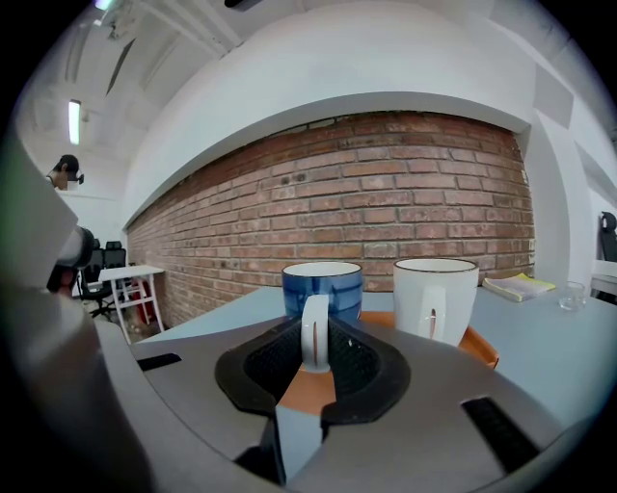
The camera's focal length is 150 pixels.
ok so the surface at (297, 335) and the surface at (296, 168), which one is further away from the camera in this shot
The surface at (296, 168), I'd say.
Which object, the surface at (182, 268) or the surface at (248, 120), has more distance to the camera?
The farther one is the surface at (182, 268).
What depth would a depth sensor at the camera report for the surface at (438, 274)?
0.080 metres.
